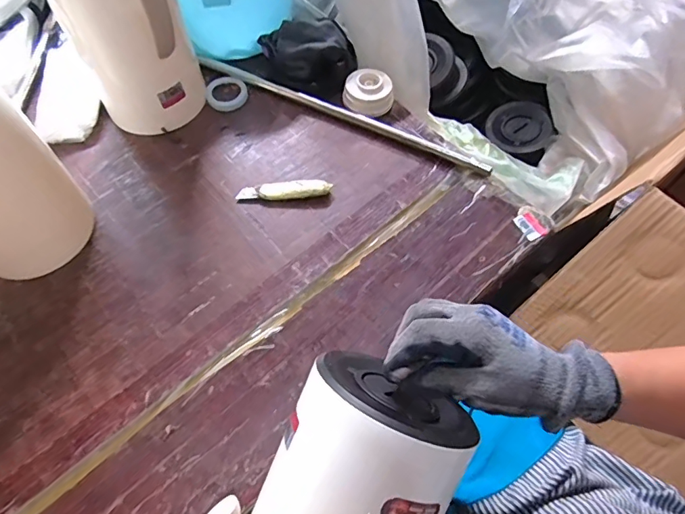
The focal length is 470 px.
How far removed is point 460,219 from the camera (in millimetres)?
562

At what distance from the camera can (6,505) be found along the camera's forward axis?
1.343 ft

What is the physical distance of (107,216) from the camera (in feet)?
1.833

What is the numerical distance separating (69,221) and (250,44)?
1.131 ft

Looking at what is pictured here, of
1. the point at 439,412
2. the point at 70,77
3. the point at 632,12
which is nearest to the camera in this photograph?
the point at 439,412

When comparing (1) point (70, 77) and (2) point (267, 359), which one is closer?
(2) point (267, 359)

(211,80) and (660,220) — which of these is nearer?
(660,220)

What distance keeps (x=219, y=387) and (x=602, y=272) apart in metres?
0.414

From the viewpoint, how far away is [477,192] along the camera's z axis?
1.949 ft

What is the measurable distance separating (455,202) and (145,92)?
0.401m

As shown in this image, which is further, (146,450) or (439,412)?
(146,450)

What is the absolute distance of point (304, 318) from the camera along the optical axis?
0.503m

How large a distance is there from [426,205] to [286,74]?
26.9 centimetres

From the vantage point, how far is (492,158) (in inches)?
25.64

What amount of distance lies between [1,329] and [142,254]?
6.10 inches

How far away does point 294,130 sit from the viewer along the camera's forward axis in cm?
63.0

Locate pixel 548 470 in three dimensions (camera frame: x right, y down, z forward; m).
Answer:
(0.204, 0.211, 0.467)

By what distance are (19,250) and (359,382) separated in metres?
0.387

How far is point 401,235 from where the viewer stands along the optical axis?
556 millimetres

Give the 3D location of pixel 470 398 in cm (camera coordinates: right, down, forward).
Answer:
(9.1, 10.1, 33.6)

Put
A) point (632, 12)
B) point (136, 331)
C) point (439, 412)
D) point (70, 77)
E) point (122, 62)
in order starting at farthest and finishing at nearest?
point (632, 12) > point (70, 77) > point (122, 62) > point (136, 331) > point (439, 412)

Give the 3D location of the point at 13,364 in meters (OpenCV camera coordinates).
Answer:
(-0.326, 0.107, 0.469)

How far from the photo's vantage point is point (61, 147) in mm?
610
